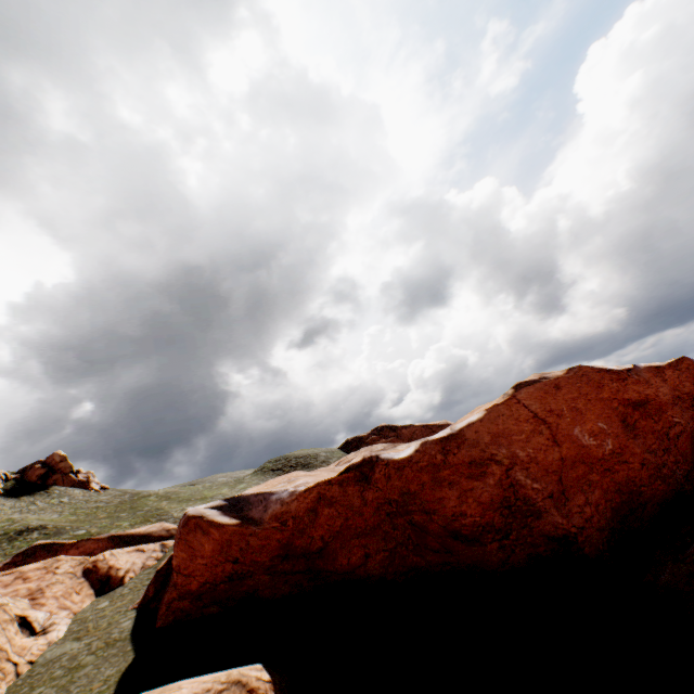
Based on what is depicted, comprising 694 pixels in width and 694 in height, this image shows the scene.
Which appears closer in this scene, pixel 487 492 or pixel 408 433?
pixel 487 492

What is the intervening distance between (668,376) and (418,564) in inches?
728

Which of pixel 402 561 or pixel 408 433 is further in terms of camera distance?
pixel 408 433

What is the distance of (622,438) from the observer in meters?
17.9

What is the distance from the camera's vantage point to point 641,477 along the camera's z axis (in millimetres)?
17453

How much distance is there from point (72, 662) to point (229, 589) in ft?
25.0

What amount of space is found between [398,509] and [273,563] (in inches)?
292

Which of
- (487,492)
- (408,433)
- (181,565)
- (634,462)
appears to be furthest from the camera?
(408,433)

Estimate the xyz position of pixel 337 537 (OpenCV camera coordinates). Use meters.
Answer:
(-0.48, 9.95, 18.14)

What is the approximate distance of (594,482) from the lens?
17016 millimetres

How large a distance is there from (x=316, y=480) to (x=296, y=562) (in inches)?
167

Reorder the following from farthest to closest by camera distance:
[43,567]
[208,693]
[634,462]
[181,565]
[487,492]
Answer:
1. [43,567]
2. [181,565]
3. [634,462]
4. [487,492]
5. [208,693]

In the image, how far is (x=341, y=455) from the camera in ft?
209

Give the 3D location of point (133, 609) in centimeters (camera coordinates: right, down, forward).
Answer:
(-1302, 1607, 2120)

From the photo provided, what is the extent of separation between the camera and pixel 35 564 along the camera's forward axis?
25141 mm

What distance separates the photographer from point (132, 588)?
80.4 ft

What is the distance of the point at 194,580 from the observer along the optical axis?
18781 millimetres

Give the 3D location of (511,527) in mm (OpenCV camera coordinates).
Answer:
(7790, 8561, 16453)

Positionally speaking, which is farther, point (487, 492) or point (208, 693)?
point (487, 492)

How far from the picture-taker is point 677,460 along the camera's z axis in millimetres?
18766

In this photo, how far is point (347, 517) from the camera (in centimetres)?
1797

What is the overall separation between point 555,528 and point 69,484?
77498 millimetres

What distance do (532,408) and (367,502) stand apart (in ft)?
31.6
